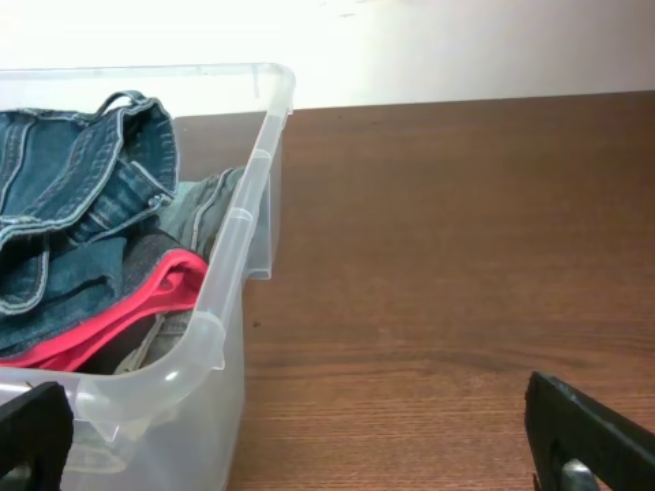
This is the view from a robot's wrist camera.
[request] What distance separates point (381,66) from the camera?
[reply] Around 0.577 m.
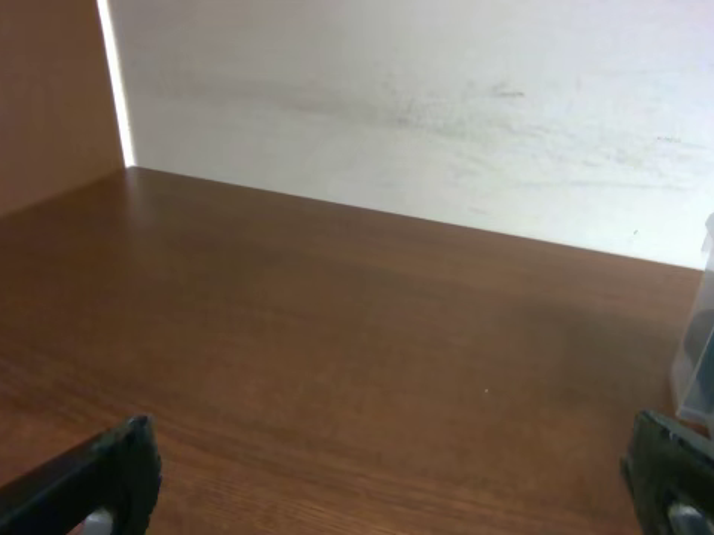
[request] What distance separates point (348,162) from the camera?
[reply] Around 0.625 m.
